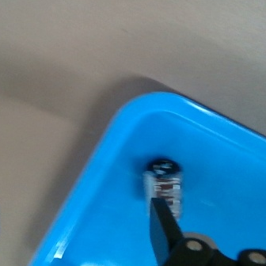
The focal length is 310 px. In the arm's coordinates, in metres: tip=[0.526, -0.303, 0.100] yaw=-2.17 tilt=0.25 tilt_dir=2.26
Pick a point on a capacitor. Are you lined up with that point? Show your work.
Capacitor: at (164, 182)
Spot straight below the gripper: (89, 134)
Error right in the image ≈ 0.060 m
Error up in the image ≈ -0.027 m
Image right, in the arm's axes = (cos(yaw), sin(yaw)) = (cos(-2.17), sin(-2.17)) = (-0.564, -0.826)
Image up, in the arm's axes = (-sin(yaw), cos(yaw)) = (0.826, -0.564)
Move = error right * image right + error up * image up = 0.060 * (-0.564, -0.826) + (-0.027) * (0.826, -0.564) = (-0.056, -0.034) m
Target = tip + move = (0.526, -0.303) + (-0.056, -0.034) = (0.470, -0.337) m
Length of the move = sqrt((-0.056)^2 + (-0.034)^2) = 0.066 m
Lined up (within 0.02 m)? 0.066 >= 0.02, so no
